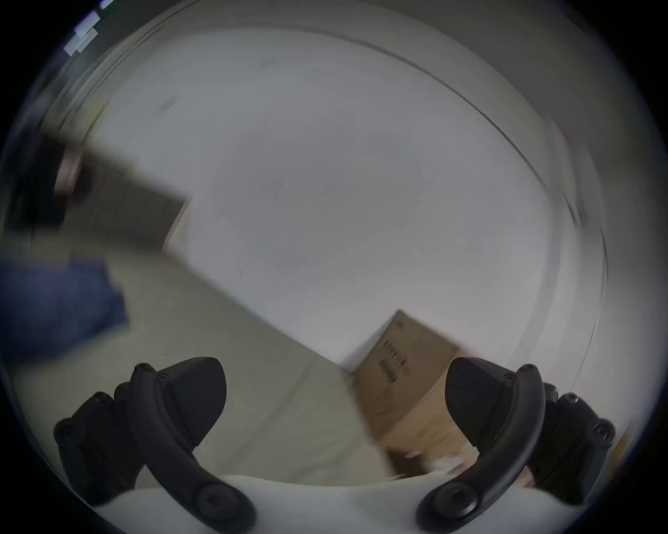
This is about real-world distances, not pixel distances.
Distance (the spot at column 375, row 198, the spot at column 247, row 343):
41 inches
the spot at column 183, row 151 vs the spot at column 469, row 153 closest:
the spot at column 183, row 151
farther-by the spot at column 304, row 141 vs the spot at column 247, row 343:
15 inches
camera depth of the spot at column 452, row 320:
47 inches
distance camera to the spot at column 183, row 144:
40 inches
